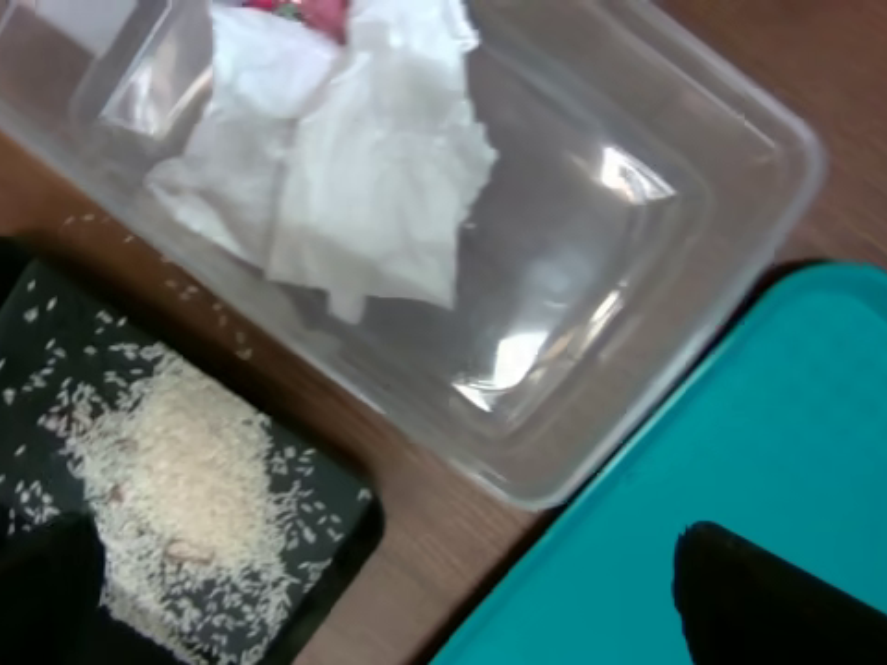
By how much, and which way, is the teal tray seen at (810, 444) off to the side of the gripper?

9.2 in to the right, approximately.

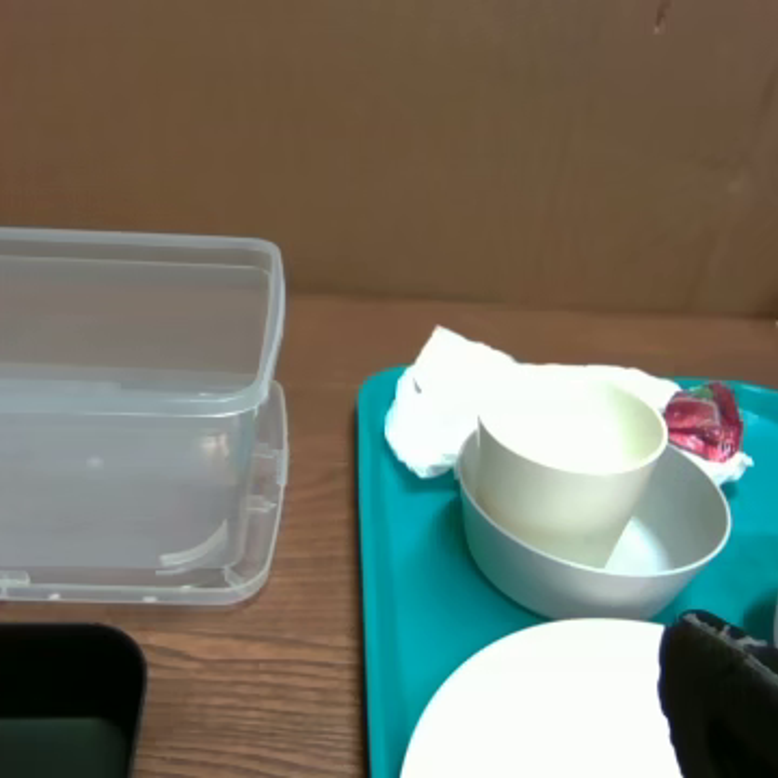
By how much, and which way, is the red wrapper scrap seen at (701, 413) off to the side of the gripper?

8.4 in to the right, approximately.

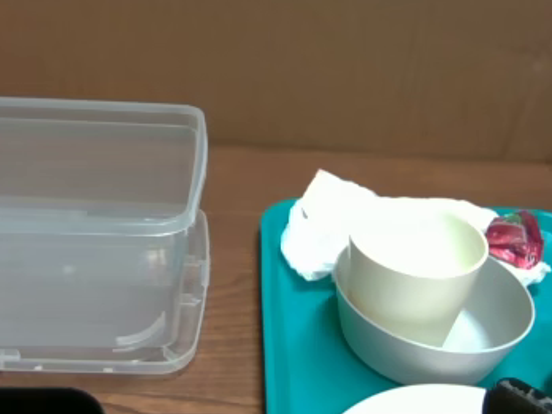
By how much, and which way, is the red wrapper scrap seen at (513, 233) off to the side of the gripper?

8.4 in to the right, approximately.

